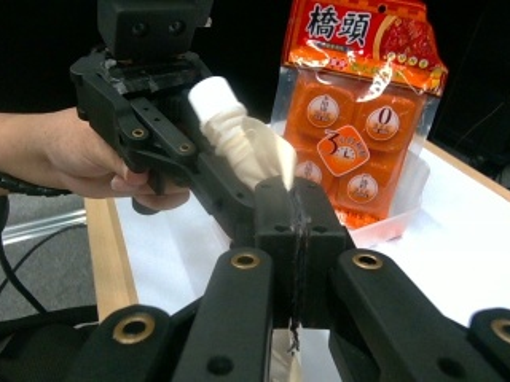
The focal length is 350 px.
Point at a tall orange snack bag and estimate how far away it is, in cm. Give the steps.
Location: (362, 74)
Edge pixels: (276, 97), (430, 122)
Size in pixels = √((430 − 276)² + (122 − 97)²) = 156 px
Real size ≈ 17.7 cm
Distance from the camera = focal length × real size / size in pixels = 350 × 17.7 / 156 = 39.7 cm
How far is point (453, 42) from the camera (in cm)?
136.5
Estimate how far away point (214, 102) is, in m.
0.145
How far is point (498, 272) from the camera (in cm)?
38.4
